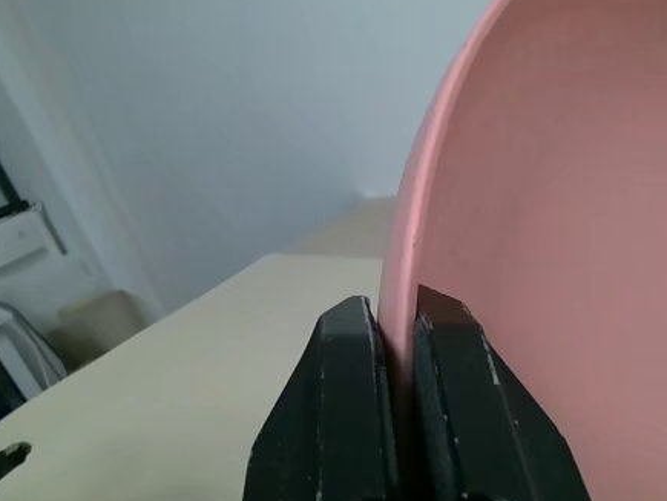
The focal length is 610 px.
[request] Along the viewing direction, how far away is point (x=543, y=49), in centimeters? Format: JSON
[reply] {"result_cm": 12.7}
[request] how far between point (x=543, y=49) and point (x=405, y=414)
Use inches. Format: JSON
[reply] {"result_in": 3.5}
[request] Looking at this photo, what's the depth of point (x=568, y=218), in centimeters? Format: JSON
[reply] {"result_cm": 13.7}
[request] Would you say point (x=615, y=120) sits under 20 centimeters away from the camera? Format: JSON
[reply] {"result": true}
